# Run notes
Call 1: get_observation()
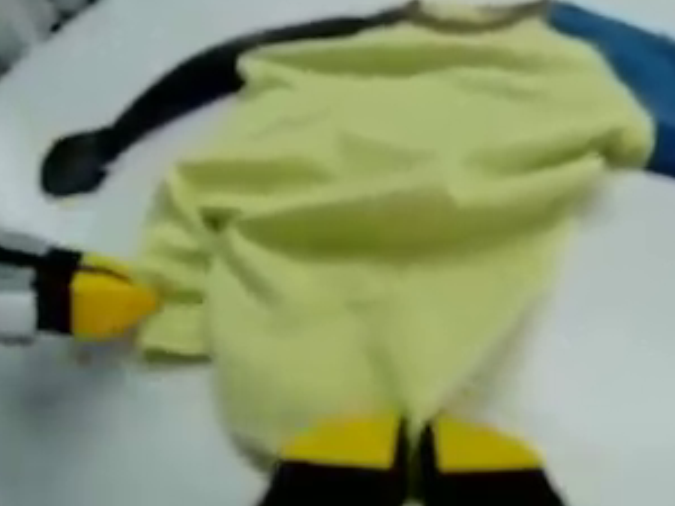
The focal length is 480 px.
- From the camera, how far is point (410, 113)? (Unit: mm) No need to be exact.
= 276
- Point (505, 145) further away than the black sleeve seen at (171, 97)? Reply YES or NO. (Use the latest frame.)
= NO.
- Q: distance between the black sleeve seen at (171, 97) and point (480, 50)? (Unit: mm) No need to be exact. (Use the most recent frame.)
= 266
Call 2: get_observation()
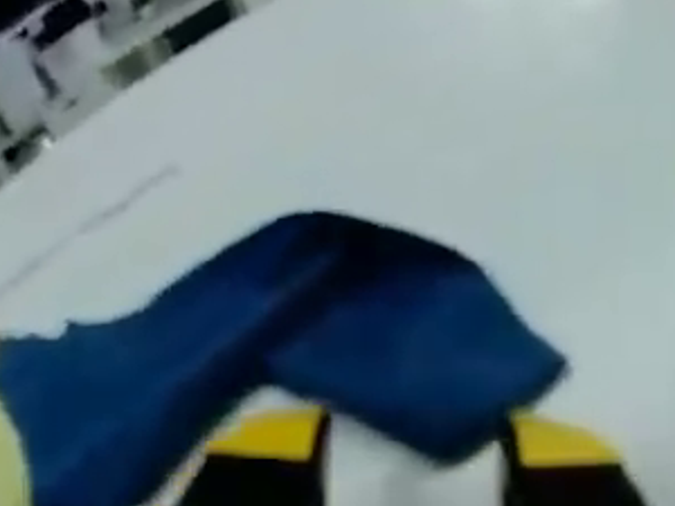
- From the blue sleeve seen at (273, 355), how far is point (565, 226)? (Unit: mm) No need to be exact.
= 128
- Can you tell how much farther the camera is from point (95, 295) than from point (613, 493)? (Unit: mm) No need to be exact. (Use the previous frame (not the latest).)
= 87
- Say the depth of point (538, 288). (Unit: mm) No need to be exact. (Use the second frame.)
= 159
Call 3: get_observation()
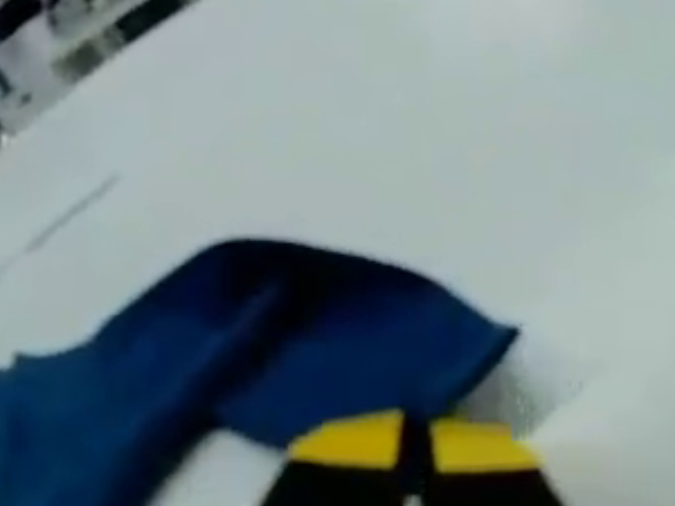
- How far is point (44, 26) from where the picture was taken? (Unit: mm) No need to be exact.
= 1939
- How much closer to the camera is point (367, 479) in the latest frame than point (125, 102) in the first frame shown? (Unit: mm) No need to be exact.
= 409
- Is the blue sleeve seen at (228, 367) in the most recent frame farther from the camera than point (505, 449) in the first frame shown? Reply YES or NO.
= YES.
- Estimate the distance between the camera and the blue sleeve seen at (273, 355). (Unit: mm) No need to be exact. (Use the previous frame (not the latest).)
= 185
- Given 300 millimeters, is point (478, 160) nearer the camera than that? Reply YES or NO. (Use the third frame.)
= YES.
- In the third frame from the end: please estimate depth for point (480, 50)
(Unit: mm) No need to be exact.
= 284
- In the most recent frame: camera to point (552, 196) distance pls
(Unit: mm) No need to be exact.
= 171
